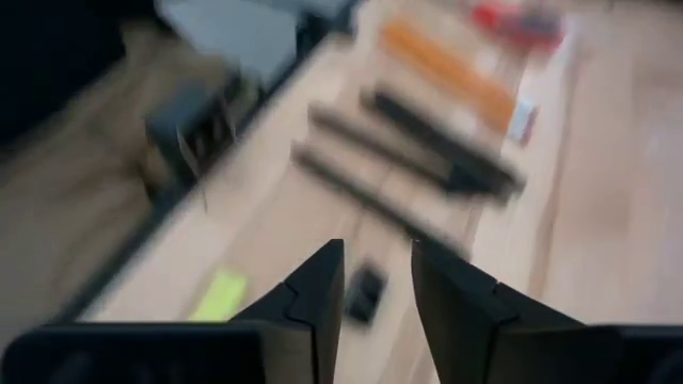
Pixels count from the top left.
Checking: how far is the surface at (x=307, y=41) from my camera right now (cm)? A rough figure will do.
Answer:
Approx. 33 cm.
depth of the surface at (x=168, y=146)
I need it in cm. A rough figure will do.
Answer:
Approx. 21 cm.
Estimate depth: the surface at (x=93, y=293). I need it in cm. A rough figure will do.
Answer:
Approx. 20 cm.
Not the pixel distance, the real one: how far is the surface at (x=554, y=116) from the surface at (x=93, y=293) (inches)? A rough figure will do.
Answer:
Approx. 14 in.
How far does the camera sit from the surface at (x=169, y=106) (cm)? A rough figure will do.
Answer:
Approx. 21 cm.
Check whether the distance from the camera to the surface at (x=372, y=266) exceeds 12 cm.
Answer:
Yes.
